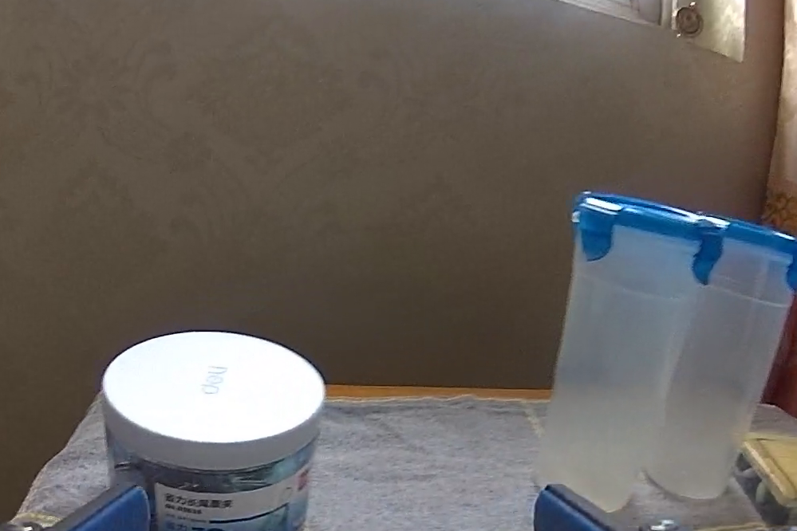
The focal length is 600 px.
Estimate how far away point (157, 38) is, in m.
0.52
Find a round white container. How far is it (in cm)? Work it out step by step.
Position in the image: (209, 417)
Opposite edges: (108, 447), (313, 447)
Span in pixels = 313 - 108 = 205 px
Real span: about 8.7 cm
Depth = focal length * real span / span in pixels = 600 * 8.7 / 205 = 25.5 cm
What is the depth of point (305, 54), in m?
0.54
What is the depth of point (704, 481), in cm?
30.9
